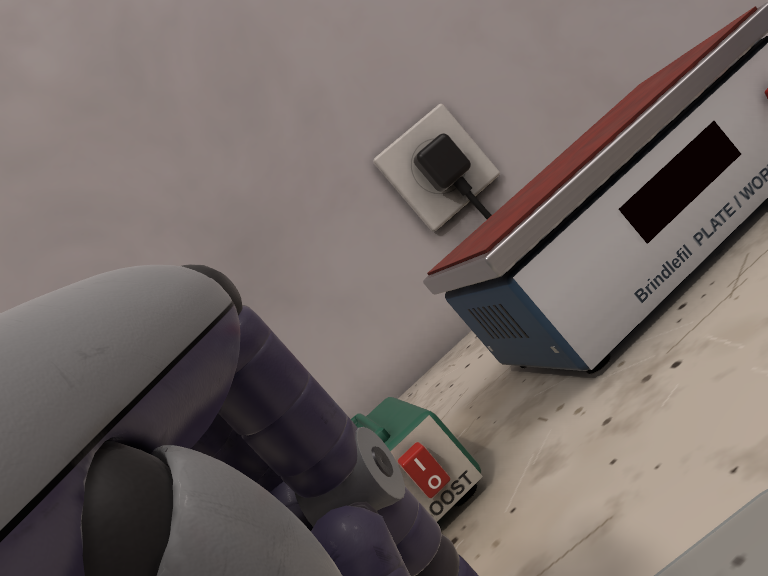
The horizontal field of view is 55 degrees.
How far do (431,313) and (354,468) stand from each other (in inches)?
19.78

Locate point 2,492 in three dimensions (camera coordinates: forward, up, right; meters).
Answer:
(0.064, -0.018, -0.034)

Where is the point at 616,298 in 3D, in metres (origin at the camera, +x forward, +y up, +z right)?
(0.345, -0.005, 0.110)

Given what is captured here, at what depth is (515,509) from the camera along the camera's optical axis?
291mm

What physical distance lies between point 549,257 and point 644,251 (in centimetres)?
4.8

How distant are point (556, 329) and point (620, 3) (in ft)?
1.613

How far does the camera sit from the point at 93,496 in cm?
7.5

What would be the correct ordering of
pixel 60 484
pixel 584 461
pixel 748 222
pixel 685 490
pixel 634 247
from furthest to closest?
pixel 748 222 > pixel 634 247 > pixel 584 461 > pixel 685 490 > pixel 60 484

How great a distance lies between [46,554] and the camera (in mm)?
65

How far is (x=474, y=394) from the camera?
1.548 ft

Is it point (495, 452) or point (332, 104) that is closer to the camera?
point (495, 452)

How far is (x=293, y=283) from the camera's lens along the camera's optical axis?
0.628 meters

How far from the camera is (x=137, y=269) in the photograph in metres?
0.119

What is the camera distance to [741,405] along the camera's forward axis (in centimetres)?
23.6

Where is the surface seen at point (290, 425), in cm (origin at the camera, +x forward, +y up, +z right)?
(14.1, -2.7, -1.8)

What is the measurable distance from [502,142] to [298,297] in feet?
0.773

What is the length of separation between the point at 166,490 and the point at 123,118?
590 mm

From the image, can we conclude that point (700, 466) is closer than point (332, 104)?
Yes

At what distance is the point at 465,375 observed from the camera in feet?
1.741

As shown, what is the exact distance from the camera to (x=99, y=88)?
0.612m

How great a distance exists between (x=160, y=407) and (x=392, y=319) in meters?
0.549

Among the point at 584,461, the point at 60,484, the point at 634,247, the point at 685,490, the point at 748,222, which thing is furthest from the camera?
the point at 748,222

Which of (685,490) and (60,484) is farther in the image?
(685,490)
